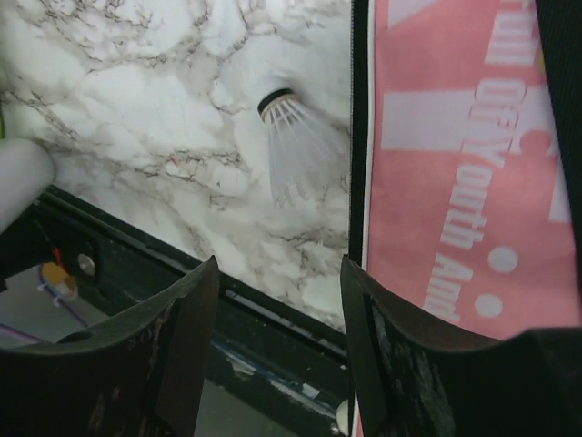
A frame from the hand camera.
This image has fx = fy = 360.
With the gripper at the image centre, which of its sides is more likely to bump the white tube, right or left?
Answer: left
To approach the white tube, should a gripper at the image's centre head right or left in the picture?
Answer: left
